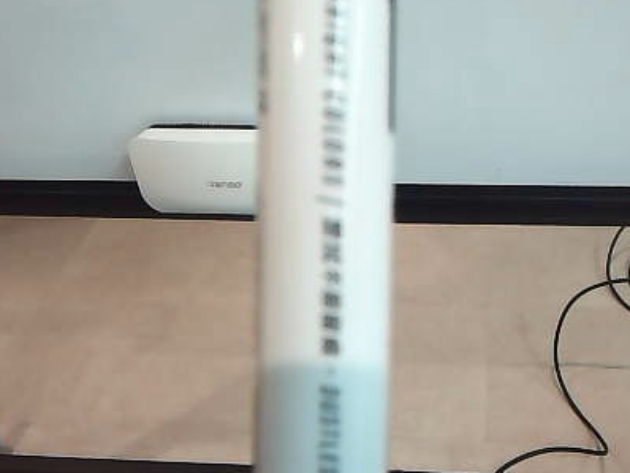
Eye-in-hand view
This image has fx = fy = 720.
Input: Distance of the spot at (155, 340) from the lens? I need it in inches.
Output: 55.4
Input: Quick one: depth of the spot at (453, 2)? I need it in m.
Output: 0.407
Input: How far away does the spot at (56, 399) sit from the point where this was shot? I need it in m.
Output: 1.332
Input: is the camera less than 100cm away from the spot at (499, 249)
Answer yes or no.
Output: no
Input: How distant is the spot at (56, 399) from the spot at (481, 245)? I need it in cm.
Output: 84.6
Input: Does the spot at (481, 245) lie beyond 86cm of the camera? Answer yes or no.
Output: yes
